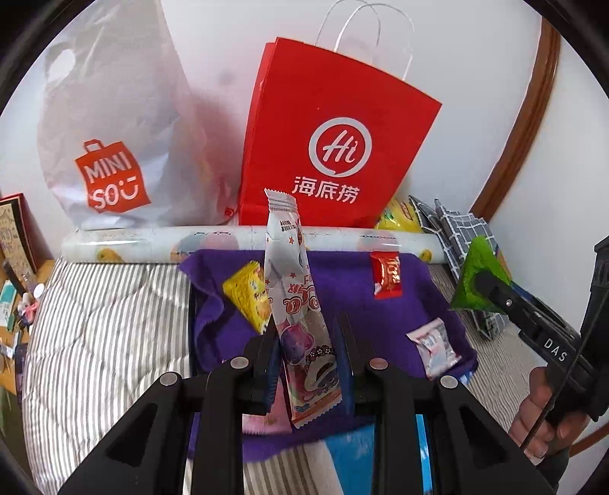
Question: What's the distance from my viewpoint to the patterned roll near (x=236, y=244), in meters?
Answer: 0.262m or so.

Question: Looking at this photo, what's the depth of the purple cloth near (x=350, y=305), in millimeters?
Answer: 295mm.

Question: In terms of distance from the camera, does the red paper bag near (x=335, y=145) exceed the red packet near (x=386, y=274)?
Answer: No.

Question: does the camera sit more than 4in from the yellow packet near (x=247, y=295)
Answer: Yes.

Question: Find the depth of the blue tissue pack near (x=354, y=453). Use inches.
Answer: 4.8in or so.

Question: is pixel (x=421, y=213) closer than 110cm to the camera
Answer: Yes.

